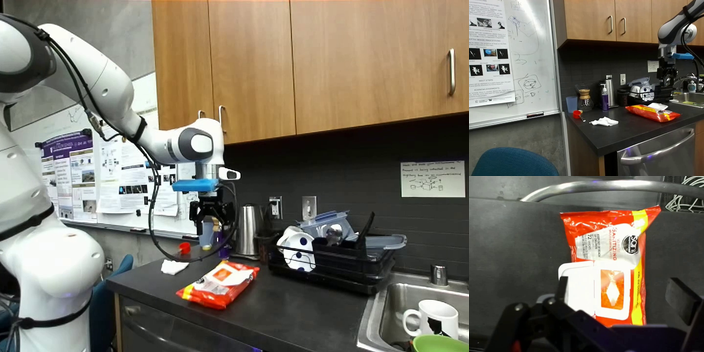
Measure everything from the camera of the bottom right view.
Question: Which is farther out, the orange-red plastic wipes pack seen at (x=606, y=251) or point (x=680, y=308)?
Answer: Looks like the orange-red plastic wipes pack seen at (x=606, y=251).

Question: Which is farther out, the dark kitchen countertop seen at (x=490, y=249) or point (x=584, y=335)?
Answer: Looks like the dark kitchen countertop seen at (x=490, y=249).

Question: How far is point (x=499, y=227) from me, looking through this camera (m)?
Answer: It's about 0.336 meters away.

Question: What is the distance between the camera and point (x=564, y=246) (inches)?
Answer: 13.8 inches from the camera.

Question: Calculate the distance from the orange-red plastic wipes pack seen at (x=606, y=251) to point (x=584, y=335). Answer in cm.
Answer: 23.9 centimeters

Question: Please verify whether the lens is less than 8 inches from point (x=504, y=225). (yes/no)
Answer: No.

